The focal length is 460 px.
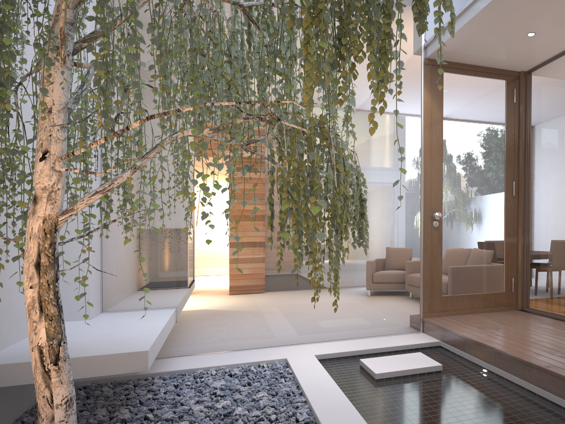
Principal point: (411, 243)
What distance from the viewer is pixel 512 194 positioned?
15.7 feet

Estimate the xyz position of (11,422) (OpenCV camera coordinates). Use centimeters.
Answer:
(-208, 93, 242)

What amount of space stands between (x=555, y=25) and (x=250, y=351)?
3.58 metres

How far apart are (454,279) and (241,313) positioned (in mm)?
1967

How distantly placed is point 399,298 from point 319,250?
245cm

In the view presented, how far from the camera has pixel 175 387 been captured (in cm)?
301

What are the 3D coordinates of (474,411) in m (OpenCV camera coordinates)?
(0.36, 0.93, 2.58)

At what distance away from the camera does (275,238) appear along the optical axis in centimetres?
390

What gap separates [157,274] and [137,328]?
2.78 ft

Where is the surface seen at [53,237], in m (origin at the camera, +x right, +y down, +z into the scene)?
(-1.10, -0.02, 1.42)

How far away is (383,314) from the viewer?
4278 millimetres

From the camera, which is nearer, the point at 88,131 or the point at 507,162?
the point at 88,131

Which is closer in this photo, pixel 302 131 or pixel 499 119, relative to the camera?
pixel 302 131

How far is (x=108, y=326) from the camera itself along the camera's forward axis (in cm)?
291

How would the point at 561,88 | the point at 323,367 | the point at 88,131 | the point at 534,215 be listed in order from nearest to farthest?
1. the point at 88,131
2. the point at 323,367
3. the point at 561,88
4. the point at 534,215

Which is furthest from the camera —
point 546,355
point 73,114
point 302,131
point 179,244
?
point 179,244

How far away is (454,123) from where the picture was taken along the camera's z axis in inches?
178

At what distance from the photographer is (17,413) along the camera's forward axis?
8.20 ft

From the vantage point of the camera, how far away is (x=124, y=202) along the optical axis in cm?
223

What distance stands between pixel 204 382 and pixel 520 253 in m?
3.12

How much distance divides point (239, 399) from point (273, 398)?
0.66 ft

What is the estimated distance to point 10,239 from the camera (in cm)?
176

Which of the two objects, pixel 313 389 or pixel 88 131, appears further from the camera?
pixel 313 389
